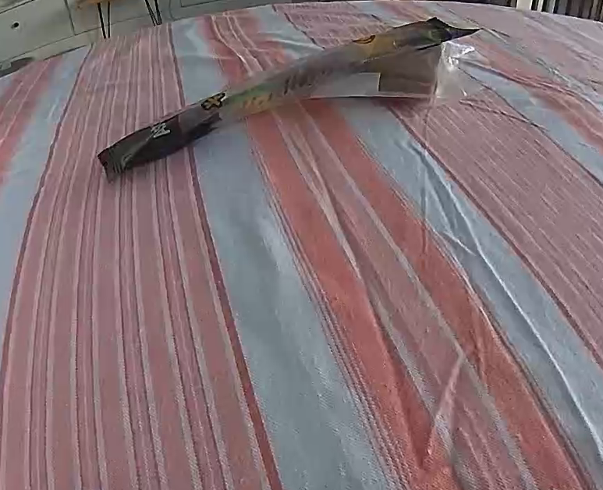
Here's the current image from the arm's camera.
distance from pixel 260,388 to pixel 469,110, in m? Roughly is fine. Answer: 0.21 metres
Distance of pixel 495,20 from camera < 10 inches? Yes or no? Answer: no
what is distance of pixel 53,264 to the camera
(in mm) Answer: 174 millimetres
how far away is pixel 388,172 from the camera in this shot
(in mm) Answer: 209 millimetres
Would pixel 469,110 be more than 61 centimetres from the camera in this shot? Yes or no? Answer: no
